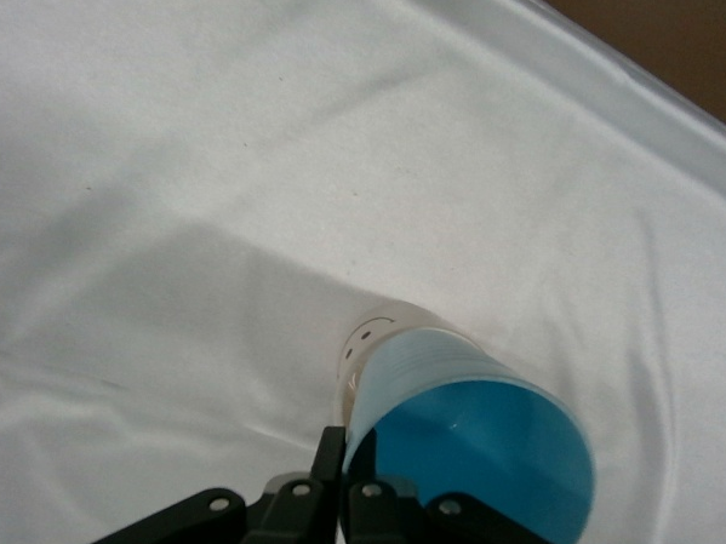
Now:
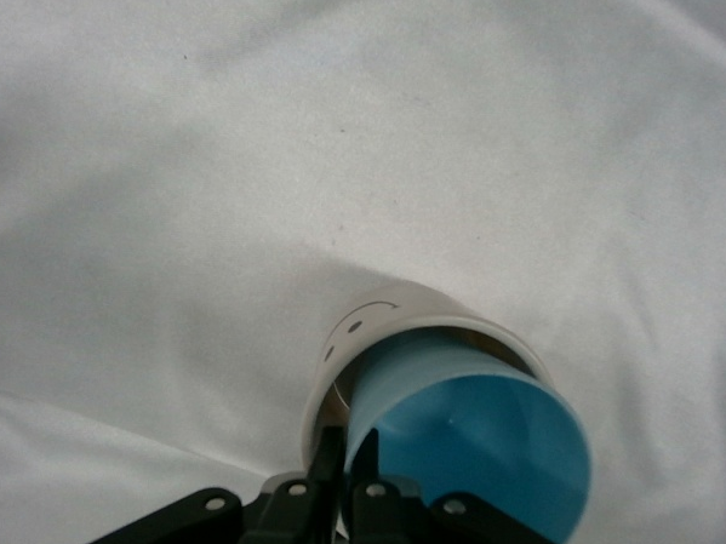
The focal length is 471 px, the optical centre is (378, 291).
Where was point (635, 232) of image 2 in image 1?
[566, 263]
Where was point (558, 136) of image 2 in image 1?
[508, 196]
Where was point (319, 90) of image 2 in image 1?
[339, 166]
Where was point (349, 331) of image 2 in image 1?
[362, 338]
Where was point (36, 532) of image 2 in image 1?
[128, 487]
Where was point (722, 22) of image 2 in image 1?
[620, 118]
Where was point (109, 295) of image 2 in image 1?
[187, 311]
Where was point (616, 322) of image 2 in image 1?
[553, 329]
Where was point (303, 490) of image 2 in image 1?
on the gripper
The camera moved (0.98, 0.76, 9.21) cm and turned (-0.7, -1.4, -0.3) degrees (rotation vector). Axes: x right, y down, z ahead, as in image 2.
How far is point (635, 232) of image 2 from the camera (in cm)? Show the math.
In image 1: (566, 263)
Lens distortion: small
Without the rotation = (566, 263) rotated by (0.7, 1.4, 0.3) degrees = (580, 258)
Parallax in x = 580 − 635 = -55 px
Pixels from centre = 580 − 378 = 202 px
Depth = (focal length × move right − pixels from centre × move ahead) / parallax = (471 × 0.98 − 202 × 9.21) / (-55) = (461.58 − 1860.42) / (-55) = -1398.84 / (-55) = 25.4 cm
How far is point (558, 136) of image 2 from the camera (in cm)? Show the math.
In image 1: (508, 196)
Lens distortion: small
Without the rotation = (508, 196) rotated by (0.7, 1.4, 0.3) degrees = (521, 190)
Parallax in y = 190 − 136 = 54 px
Pixels from centre = 190 − 291 = -101 px
Depth = (focal length × move down − pixels from centre × move ahead) / parallax = (471 × 0.76 − (-101) × 9.21) / 54 = (357.96 − (-930.21)) / 54 = 1288.17 / 54 = 23.9 cm
